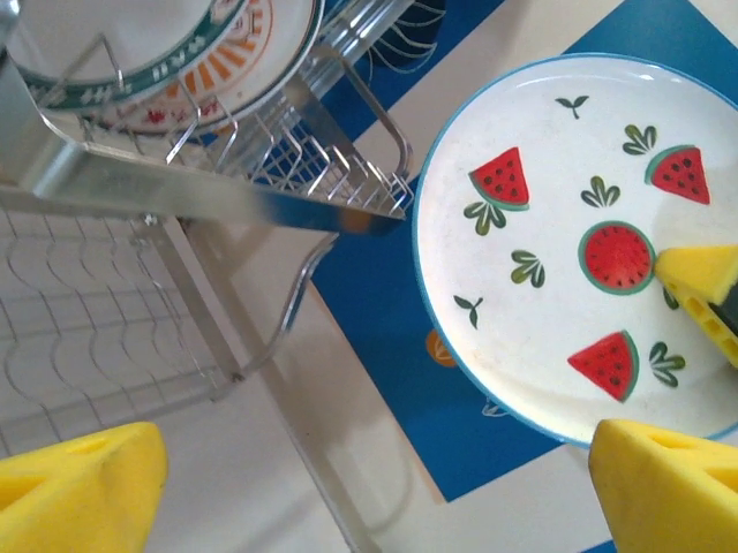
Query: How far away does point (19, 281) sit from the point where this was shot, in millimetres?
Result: 458 millimetres
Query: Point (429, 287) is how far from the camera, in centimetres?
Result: 21.8 centimetres
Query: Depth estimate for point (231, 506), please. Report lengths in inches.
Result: 21.0 inches
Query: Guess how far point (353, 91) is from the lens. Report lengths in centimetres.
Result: 71.1 centimetres
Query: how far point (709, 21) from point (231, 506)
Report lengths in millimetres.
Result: 794 millimetres
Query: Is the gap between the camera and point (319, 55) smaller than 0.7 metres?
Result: yes
